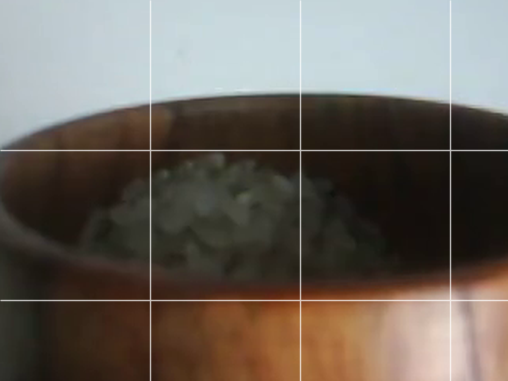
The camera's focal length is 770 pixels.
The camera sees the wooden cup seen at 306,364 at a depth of 5.9cm.
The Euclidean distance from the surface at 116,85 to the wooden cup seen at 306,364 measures 25.8cm.
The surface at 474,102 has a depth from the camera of 40.1cm.
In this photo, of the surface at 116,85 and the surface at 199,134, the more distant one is the surface at 116,85.
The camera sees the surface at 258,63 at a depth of 34.4cm.
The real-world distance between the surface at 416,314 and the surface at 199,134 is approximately 6.8cm.
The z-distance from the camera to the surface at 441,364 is 6.1cm.
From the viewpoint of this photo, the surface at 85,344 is 6.4cm away.
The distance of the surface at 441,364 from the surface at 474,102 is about 36.0cm.
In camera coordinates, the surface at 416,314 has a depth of 6.0cm.
